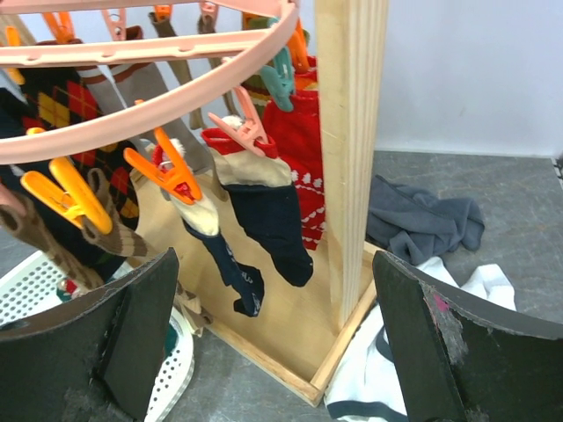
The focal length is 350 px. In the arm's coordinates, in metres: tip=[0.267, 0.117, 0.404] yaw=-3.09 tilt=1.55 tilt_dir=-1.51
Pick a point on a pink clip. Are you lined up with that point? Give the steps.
Pink clip: pixel (251, 132)
Spot straight below the gripper: (322, 411)
Offset right in the image ≈ -0.023 m
Offset up in the image ≈ 0.124 m
Image right, in the arm's axes = (cos(yaw), sin(yaw)) = (cos(-3.09), sin(-3.09)) = (-0.999, -0.052)
Image up, in the arm's axes = (-sin(yaw), cos(yaw)) = (0.052, -0.999)
Move = offset right · image right + offset up · image up = -0.023 · (-0.999, -0.052) + 0.124 · (0.052, -0.999) = (0.029, -0.123) m
Target = tip + move = (0.267, 0.117) + (0.029, -0.123) = (0.296, -0.006) m
Length of the move = √(0.029² + (-0.123)²) = 0.126 m
Lined up (within 0.02 m)? 0.126 ≥ 0.02, so no
